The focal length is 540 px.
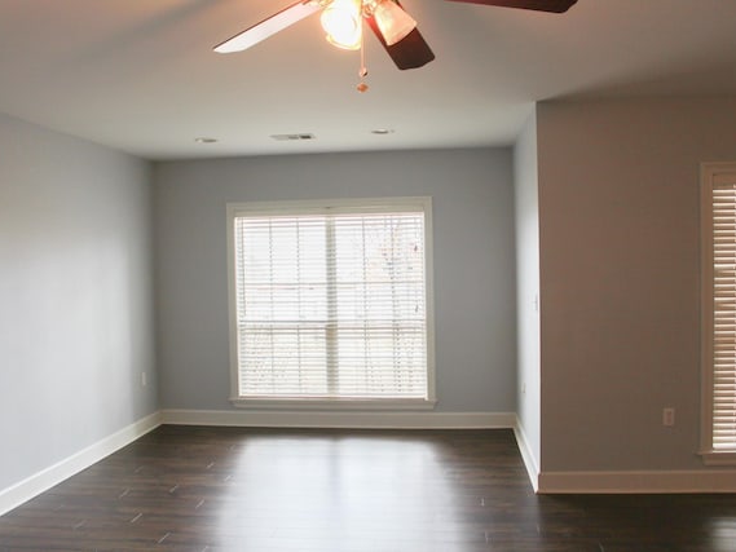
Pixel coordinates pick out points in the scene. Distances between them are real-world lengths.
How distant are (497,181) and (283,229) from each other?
6.39 ft

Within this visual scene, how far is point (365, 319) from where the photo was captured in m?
4.82

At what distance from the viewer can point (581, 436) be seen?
333 cm

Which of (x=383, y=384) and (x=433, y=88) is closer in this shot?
(x=433, y=88)

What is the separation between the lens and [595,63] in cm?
265

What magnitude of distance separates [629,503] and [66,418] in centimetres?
377

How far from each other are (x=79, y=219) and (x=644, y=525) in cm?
422

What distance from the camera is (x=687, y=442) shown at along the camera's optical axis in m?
3.28

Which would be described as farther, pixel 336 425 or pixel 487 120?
pixel 336 425

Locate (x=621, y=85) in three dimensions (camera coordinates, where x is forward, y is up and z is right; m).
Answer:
(3.01, 1.08, 1.44)

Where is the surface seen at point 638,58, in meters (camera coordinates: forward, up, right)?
(2.58, 1.06, 1.32)

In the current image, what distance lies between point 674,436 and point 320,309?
2.91 metres

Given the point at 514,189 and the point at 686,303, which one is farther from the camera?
the point at 514,189

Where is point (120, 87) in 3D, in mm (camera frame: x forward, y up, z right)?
(2908, 1011, -1321)

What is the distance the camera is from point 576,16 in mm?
2107

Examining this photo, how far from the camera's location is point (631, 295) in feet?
10.8

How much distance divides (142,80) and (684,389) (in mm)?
3595

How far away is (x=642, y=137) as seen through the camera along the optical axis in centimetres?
327

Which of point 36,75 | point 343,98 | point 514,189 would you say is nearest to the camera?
point 36,75

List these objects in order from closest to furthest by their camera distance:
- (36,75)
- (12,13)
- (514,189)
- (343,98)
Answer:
1. (12,13)
2. (36,75)
3. (343,98)
4. (514,189)

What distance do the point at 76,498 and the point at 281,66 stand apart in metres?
2.96

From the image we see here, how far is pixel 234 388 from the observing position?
4.96 meters

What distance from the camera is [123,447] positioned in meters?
4.42
